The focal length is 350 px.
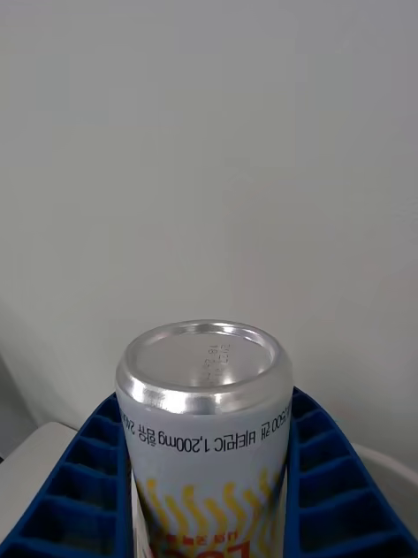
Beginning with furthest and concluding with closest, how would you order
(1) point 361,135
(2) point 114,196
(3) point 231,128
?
1. (2) point 114,196
2. (3) point 231,128
3. (1) point 361,135

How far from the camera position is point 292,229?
221 mm

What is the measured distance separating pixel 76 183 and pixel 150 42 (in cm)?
13.5

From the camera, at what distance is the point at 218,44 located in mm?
190

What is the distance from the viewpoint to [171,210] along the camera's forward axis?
26.1 cm

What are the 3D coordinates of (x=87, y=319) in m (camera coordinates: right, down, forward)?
(-0.139, 0.047, 0.397)

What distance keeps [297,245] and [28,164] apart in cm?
25.9

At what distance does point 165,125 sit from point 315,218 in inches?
4.57

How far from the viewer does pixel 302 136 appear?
0.191 metres

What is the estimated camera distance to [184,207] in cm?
25.4

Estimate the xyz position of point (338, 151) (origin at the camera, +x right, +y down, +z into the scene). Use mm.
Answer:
(69, -68, 186)

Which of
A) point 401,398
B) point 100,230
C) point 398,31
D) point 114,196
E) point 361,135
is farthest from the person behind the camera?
point 100,230

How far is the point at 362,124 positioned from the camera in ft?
0.571

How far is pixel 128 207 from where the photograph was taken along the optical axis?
11.10 inches

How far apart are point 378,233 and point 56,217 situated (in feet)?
0.932

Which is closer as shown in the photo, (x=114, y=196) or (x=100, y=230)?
(x=114, y=196)

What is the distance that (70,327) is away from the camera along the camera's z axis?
1.395 feet

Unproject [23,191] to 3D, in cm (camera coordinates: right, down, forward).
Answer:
(-18.5, -8.8, 34.3)

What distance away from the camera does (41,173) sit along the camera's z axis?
317 mm

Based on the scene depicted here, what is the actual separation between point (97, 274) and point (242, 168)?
19.7 centimetres

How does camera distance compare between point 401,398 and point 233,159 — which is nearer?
point 233,159

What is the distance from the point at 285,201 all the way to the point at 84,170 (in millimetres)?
174
